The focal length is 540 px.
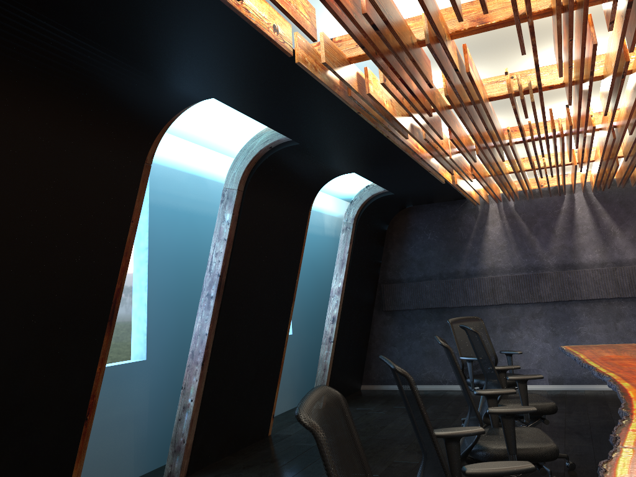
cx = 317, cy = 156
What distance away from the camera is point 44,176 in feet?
11.3

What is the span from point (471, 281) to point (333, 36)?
608cm

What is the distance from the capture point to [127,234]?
413 cm

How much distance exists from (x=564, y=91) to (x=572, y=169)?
1982 mm

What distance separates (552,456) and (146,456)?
12.8ft

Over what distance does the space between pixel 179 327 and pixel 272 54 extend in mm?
3905

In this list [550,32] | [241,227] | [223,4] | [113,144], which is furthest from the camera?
[241,227]

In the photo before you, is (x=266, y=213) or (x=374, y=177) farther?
(x=374, y=177)

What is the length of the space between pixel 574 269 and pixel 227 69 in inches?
279

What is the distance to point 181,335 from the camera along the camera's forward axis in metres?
6.11

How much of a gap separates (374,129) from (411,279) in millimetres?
5128

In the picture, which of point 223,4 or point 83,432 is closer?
point 223,4

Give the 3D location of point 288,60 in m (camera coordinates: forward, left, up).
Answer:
(3.54, 0.19, 0.62)

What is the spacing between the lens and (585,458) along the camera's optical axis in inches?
194

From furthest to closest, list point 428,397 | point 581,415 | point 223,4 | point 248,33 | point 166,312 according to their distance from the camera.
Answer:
point 428,397
point 581,415
point 166,312
point 248,33
point 223,4

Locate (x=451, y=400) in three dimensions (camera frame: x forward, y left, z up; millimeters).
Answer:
(7937, -1950, -3557)

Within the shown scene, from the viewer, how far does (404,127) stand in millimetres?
4681

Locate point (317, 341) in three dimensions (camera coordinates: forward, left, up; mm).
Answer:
(9290, 5, -3157)

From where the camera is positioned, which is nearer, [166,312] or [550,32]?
[550,32]

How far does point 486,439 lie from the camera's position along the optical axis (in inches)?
140

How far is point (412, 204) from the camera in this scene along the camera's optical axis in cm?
950

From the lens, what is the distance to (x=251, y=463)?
5401 millimetres

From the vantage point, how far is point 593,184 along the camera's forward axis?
8044 mm
